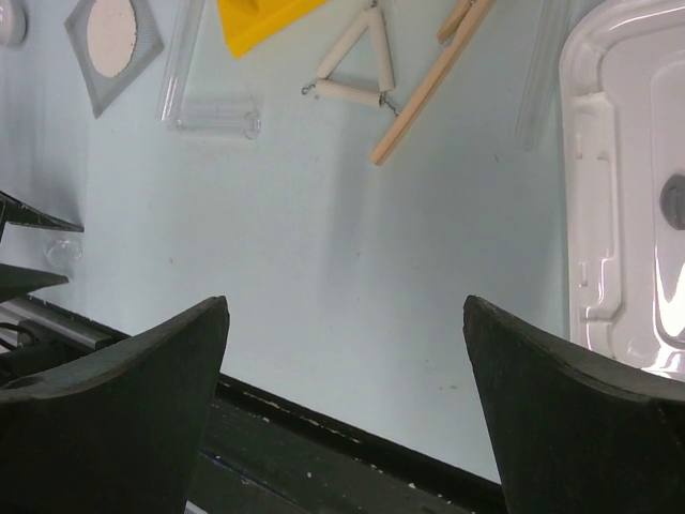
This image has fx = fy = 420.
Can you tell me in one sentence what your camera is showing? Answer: My camera looks down past two dark gripper fingers at a pale tabletop holding a clay triangle, a wooden stick, clear glass tubes, a gauze mat, a yellow plastic object and a white plastic tray.
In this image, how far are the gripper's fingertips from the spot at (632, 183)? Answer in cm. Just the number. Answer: 18.3
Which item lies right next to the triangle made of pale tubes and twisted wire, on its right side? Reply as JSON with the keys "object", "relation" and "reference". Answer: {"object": "wooden stick", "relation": "next to", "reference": "triangle of pale tubes and wire"}
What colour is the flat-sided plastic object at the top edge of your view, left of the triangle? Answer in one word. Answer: Yellow
